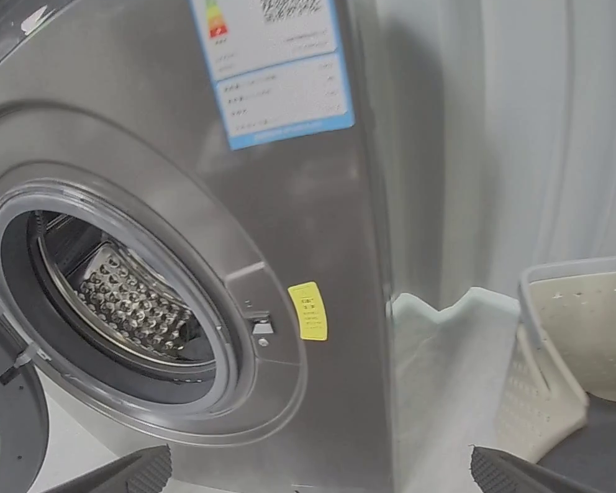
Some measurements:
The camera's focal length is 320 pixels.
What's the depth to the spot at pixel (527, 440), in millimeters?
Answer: Approx. 346 millimeters.
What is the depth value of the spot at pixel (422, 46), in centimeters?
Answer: Approx. 56.8 centimeters.
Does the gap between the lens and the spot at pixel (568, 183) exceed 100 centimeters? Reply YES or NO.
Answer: NO.
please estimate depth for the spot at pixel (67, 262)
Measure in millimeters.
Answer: Approx. 481 millimeters.
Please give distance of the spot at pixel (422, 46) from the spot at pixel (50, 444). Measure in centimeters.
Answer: Approx. 136.7 centimeters.
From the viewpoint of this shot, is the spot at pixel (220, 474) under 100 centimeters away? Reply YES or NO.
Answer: YES.
